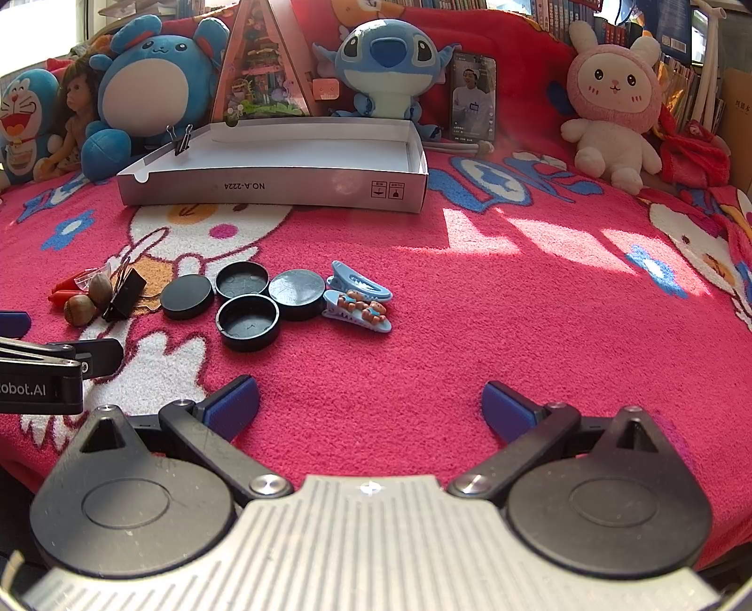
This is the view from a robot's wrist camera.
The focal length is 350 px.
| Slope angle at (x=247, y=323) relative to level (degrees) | 10 |
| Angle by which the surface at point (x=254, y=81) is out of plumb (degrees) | 9 |
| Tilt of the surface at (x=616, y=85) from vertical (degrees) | 10 |
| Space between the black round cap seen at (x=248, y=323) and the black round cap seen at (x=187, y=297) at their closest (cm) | 1.2 |
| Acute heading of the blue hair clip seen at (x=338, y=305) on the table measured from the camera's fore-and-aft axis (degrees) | 66 |
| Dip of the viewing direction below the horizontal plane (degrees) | 42 |
